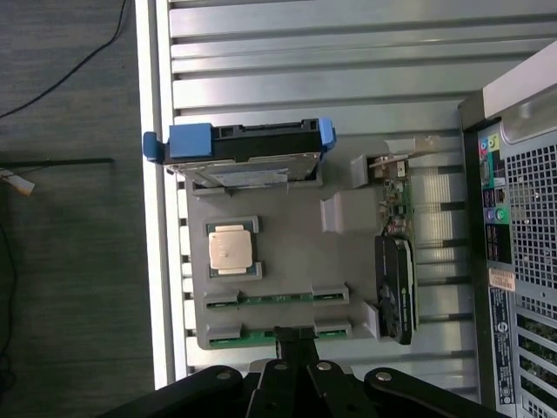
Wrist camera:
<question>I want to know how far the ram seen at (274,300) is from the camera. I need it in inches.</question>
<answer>Maybe 13.7 inches.</answer>
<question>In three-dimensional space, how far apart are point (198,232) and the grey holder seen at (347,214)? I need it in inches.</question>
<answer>Roughly 7.5 inches.</answer>
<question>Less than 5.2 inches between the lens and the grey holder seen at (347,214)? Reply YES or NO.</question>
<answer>NO</answer>
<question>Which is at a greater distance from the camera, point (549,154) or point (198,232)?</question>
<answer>Point (198,232) is the farther one.</answer>
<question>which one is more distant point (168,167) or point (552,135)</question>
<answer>Point (552,135) is the farther one.</answer>
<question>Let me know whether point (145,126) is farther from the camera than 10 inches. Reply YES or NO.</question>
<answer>YES</answer>
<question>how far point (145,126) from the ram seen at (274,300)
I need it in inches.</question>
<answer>It comes to 9.2 inches.</answer>
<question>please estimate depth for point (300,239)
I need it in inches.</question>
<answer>Estimated at 14.2 inches.</answer>
